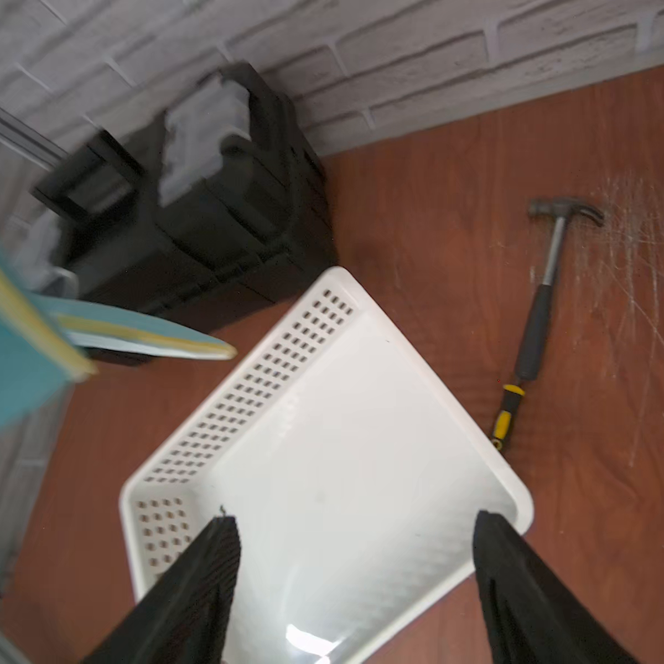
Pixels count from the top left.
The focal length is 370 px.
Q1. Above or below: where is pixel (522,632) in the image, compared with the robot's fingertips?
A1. below

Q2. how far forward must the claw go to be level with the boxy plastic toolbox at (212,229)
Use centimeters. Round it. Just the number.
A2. 29

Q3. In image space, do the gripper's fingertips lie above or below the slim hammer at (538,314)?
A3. below

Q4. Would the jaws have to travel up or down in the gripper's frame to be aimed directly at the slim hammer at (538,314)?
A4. down

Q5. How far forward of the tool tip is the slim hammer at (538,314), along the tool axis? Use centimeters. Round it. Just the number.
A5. 24

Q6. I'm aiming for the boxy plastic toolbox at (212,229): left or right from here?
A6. left

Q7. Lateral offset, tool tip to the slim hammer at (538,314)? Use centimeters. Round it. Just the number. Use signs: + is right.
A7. 16

